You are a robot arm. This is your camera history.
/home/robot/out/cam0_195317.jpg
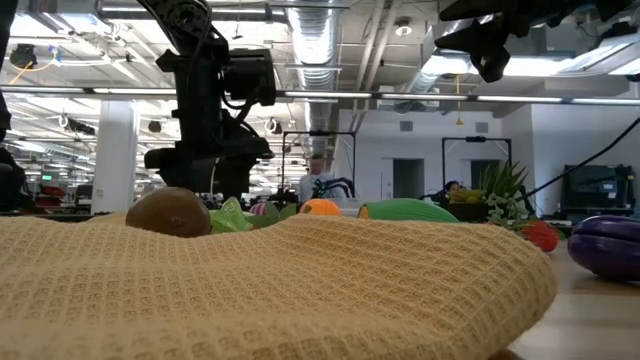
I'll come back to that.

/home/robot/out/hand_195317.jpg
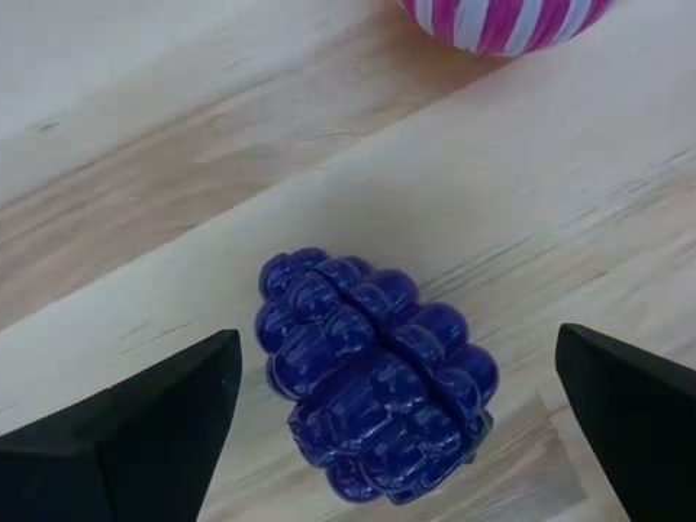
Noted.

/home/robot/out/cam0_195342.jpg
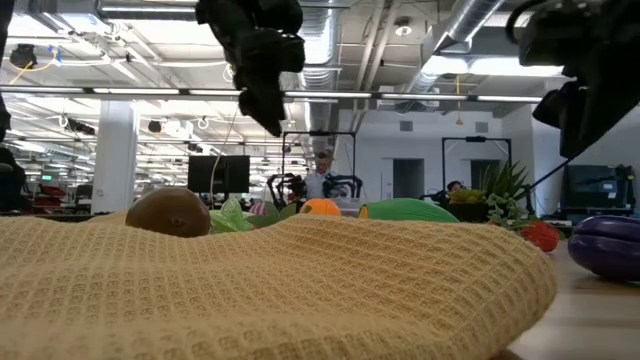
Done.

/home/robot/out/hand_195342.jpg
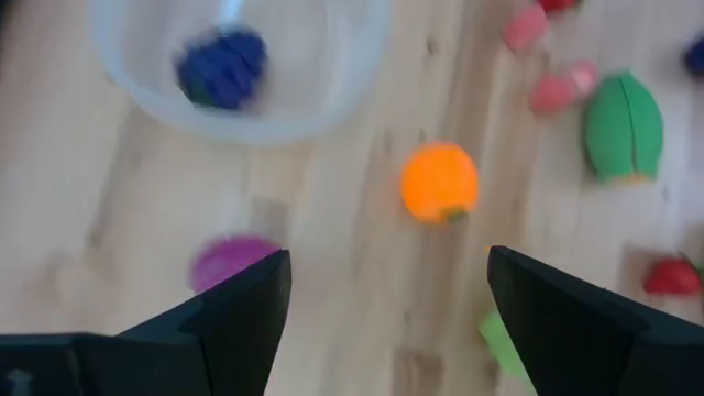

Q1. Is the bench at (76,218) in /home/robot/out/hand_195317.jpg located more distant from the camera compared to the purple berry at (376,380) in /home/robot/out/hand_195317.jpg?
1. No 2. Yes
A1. 2. Yes

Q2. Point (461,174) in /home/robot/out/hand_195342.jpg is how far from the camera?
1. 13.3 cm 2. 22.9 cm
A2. 2. 22.9 cm

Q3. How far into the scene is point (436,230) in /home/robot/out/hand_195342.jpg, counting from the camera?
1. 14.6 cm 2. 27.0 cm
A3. 2. 27.0 cm

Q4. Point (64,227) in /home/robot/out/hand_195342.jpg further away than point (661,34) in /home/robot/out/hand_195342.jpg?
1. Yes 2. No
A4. 2. No

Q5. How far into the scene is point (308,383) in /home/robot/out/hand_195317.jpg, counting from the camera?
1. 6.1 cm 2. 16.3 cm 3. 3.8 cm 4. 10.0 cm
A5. 4. 10.0 cm

